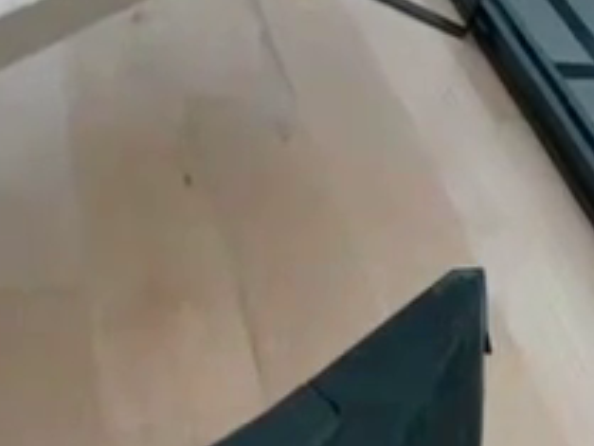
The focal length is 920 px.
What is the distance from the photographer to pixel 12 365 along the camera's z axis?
0.301m

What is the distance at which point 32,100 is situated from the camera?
39.4cm

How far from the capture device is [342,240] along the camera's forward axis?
36.3 centimetres

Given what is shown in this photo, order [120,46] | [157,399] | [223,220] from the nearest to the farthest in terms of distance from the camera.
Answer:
1. [157,399]
2. [223,220]
3. [120,46]

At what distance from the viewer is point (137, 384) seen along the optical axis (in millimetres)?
302

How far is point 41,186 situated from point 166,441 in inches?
4.56

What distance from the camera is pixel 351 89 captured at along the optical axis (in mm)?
440

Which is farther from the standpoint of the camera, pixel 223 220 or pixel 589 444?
pixel 223 220

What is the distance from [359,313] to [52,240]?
0.106 m

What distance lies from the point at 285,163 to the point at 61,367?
0.420ft

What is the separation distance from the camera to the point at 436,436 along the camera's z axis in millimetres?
77

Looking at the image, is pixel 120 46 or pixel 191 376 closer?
pixel 191 376

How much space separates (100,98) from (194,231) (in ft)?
0.277

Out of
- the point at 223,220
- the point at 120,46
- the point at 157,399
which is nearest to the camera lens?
the point at 157,399

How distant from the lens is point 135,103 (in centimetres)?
40.4

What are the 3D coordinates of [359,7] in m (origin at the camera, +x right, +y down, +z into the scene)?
(0.034, -0.117, 0.500)

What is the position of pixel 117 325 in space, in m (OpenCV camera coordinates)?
(-0.054, 0.032, 0.318)

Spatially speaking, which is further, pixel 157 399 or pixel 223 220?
pixel 223 220

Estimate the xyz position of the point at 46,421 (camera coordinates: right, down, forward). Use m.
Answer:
(-0.067, 0.055, 0.289)

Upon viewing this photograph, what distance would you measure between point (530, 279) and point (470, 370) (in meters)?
0.285

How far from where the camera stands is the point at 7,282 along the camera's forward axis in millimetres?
324

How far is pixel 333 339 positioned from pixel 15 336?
9.7 centimetres

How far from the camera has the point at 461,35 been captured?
0.497 metres
